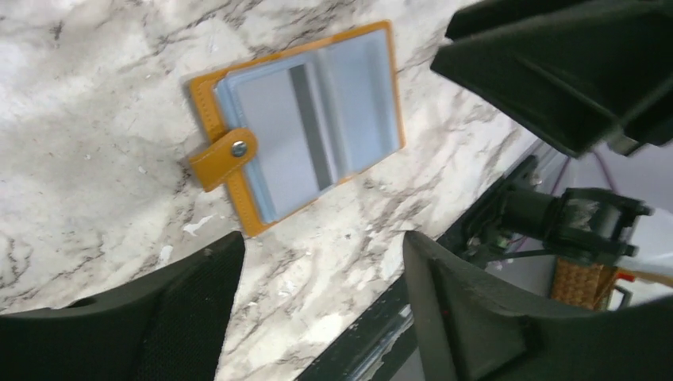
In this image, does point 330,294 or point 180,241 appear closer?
point 180,241

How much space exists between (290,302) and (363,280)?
0.08m

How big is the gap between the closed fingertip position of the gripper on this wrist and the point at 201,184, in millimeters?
91

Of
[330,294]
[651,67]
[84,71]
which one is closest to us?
[651,67]

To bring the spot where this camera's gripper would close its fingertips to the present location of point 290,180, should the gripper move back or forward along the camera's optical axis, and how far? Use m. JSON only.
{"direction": "forward", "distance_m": 0.079}

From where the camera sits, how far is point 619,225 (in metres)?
0.37

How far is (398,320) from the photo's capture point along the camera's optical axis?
1.262 ft

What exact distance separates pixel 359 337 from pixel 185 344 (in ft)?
0.92

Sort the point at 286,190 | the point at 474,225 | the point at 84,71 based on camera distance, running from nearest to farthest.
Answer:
1. the point at 84,71
2. the point at 286,190
3. the point at 474,225

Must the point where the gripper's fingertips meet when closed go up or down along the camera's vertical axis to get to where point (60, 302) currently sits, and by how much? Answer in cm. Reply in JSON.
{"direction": "down", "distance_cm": 3.5}

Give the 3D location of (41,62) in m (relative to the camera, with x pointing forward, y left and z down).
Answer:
(0.141, 0.124, -0.055)

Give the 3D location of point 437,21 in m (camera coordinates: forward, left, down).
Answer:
(0.299, -0.086, -0.152)

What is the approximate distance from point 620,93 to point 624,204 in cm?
31.0

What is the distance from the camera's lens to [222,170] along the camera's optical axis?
19.1 centimetres

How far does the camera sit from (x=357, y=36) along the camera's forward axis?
9.29 inches

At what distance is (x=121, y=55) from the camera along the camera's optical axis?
0.16 meters

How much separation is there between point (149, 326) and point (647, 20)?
180 mm

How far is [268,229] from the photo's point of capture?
0.24m

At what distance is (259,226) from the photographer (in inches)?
8.95

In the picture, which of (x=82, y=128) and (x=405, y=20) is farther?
(x=405, y=20)

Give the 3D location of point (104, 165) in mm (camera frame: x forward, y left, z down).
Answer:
(165, 114, -14)

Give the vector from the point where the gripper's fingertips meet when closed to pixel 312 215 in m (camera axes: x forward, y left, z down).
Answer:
(0.113, 0.014, -0.003)

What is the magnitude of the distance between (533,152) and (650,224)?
0.19 m

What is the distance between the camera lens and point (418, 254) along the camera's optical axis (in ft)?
0.41

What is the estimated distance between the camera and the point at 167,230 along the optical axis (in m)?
0.19

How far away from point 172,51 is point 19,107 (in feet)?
0.22

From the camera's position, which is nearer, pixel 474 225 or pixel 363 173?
pixel 363 173
